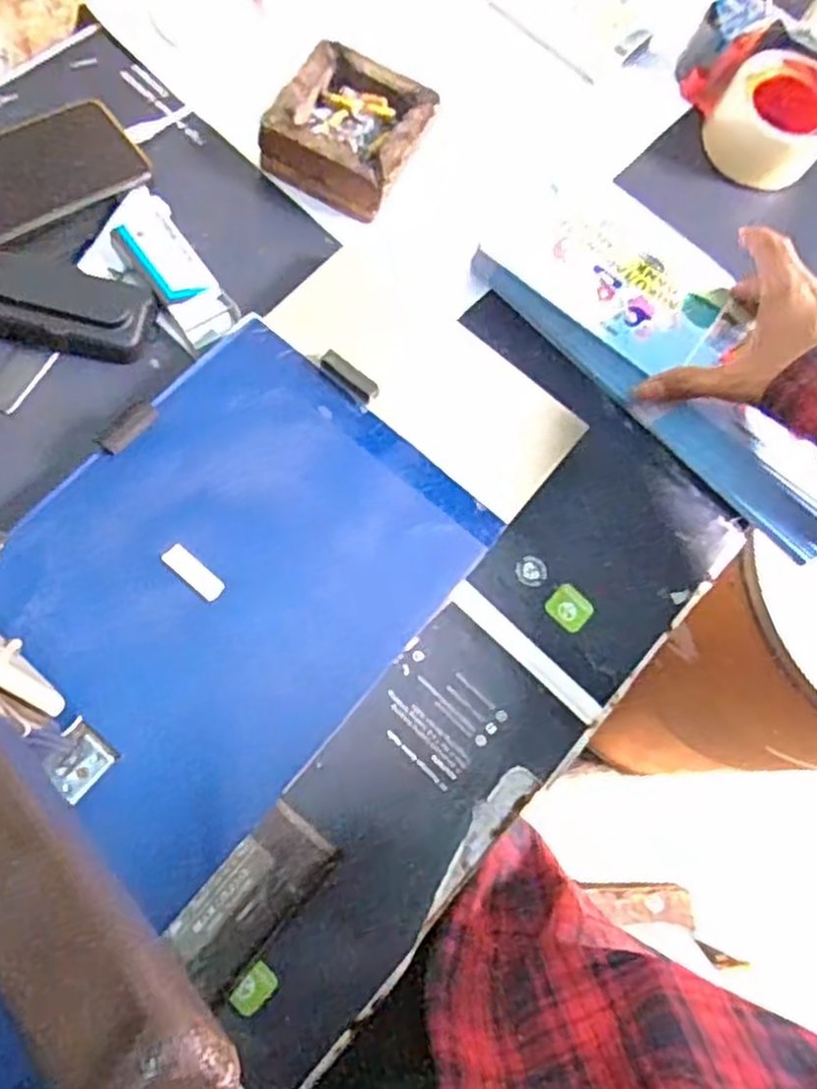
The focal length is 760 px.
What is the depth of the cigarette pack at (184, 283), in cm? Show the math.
Opposite edges: (130, 210), (219, 339)
Physical span ≈ 10.3 cm
Span in the image = sqrt((219 - 130)^2 + (339 - 210)^2) = 157 px
Distance = focal length * physical span / span in the image = 760 * 10.3 / 157 = 49.9 cm
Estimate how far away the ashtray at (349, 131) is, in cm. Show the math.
Opposite edges: (378, 63), (306, 195)
Physical span ≈ 10.7 cm
Span in the image = sqrt((378 - 306)^2 + (195 - 63)^2) = 150 px
Distance = focal length * physical span / span in the image = 760 * 10.7 / 150 = 54.2 cm
